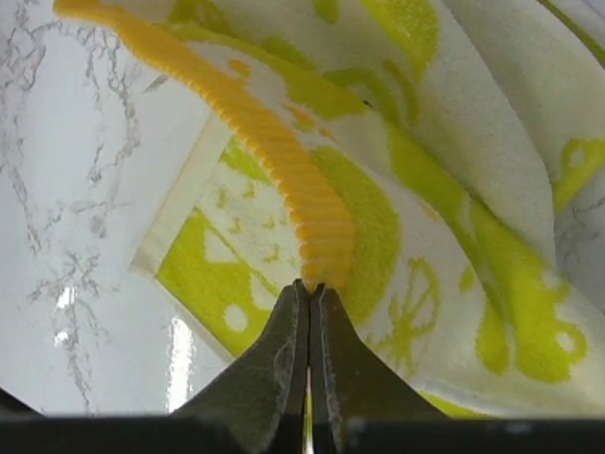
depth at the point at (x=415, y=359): 19 centimeters
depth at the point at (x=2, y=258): 42 centimeters
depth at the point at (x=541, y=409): 22 centimeters
